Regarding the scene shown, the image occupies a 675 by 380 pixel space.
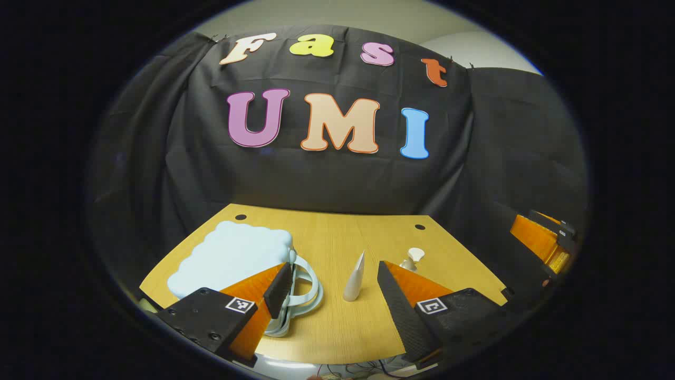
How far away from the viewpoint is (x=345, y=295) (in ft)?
1.04

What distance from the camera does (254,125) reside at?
0.60 meters

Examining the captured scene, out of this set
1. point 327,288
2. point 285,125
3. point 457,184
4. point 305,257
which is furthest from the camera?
point 457,184

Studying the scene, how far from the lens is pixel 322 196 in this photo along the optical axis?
76.2cm

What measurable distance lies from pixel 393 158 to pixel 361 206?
297 millimetres

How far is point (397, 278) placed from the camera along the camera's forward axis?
0.353 feet

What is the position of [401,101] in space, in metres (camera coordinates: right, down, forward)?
(0.292, -0.481, 0.629)

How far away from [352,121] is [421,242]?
0.63 m

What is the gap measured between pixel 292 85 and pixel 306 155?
1.187ft

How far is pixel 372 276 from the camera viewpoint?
414mm

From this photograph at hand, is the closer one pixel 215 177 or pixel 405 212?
pixel 215 177

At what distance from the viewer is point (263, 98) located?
560 mm

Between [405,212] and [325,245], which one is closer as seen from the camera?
[325,245]

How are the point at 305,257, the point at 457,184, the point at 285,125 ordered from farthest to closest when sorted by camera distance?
the point at 457,184 → the point at 285,125 → the point at 305,257

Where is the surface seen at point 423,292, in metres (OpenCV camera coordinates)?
(0.056, 0.074, 0.082)

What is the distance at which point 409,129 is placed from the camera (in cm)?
67.9

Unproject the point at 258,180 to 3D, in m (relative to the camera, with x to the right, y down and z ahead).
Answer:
(-0.360, -0.068, 0.712)

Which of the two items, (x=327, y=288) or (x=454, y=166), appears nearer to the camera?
(x=327, y=288)

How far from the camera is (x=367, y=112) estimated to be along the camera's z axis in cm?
63.3

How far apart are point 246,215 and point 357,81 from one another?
83.5cm

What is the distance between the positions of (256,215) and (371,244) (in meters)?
0.51

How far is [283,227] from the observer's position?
63.0 cm

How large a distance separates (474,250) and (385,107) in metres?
0.92
